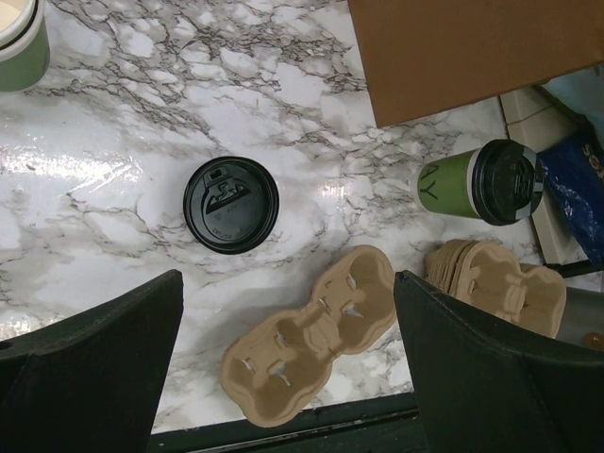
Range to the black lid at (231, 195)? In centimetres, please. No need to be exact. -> Roughly 35 cm.
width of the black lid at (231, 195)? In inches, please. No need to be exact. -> Probably around 4 in.
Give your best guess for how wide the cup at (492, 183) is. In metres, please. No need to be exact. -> The cup at (492, 183): about 0.08 m.
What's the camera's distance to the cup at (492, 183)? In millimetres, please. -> The depth is 361 mm.
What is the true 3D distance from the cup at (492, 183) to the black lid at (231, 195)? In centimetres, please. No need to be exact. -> Somewhere around 25 cm.
